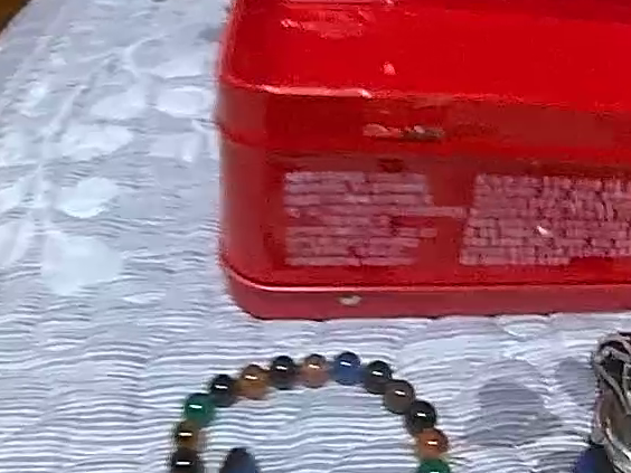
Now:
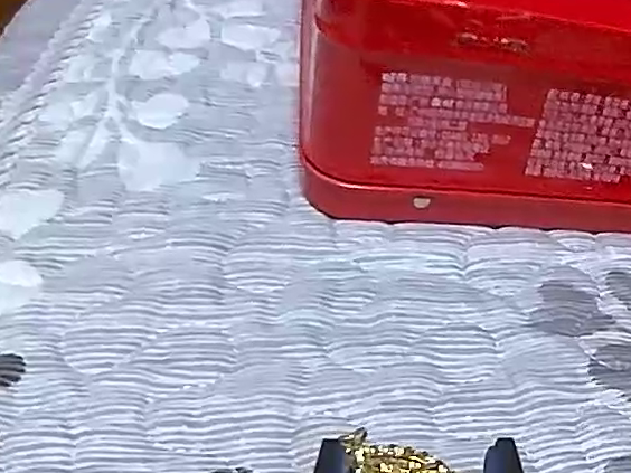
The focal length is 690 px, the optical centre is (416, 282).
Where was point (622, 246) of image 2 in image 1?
[577, 329]
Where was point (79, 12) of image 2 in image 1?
[17, 82]
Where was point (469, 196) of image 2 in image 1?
[401, 290]
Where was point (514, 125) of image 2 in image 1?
[441, 216]
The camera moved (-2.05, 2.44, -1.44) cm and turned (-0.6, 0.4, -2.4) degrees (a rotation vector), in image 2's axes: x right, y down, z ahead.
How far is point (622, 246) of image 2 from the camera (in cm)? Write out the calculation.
In image 1: (577, 329)
Lens distortion: too large to triangulate
Depth ≈ 20.7 cm
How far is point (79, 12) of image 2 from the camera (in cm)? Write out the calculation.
In image 1: (17, 82)
Lens distortion: too large to triangulate
Depth ≈ 26.6 cm
